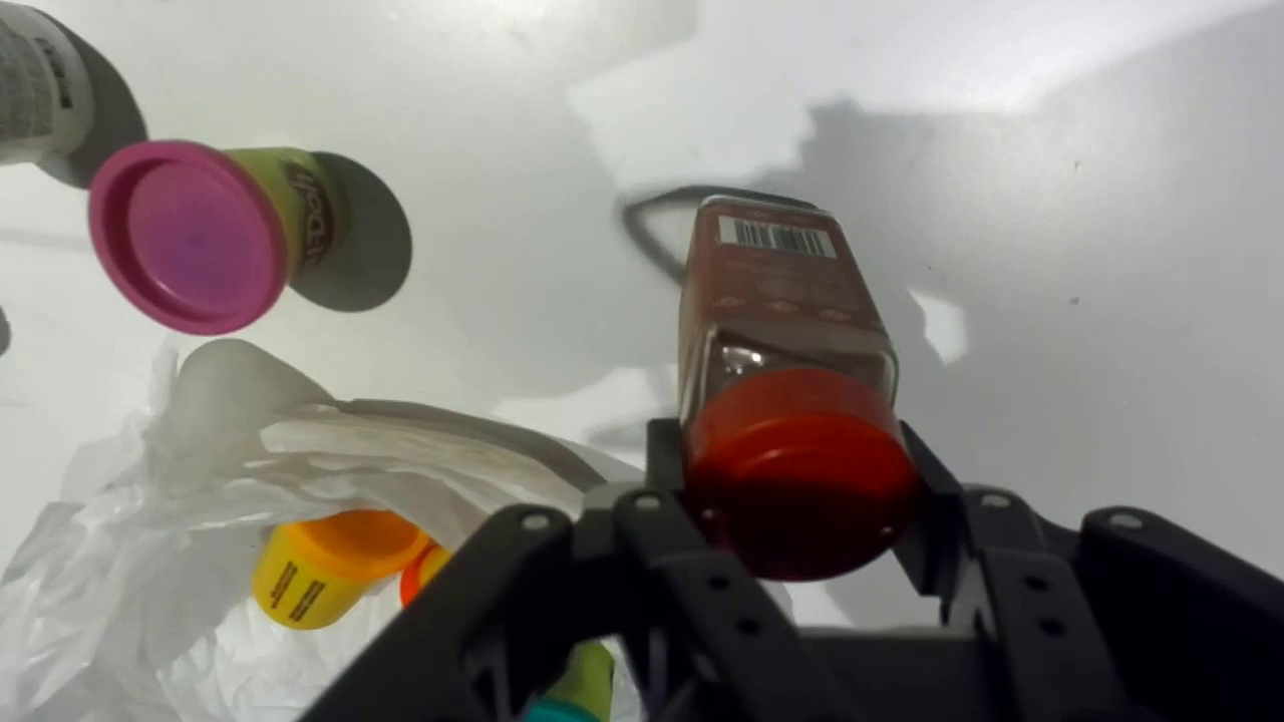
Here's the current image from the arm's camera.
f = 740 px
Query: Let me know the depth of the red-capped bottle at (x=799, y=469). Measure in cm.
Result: 13.0 cm
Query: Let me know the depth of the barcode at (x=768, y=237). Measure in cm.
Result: 17.8 cm
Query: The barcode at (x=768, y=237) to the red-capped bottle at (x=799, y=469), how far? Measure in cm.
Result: 7.0 cm
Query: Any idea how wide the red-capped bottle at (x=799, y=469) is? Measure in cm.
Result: 4.4 cm
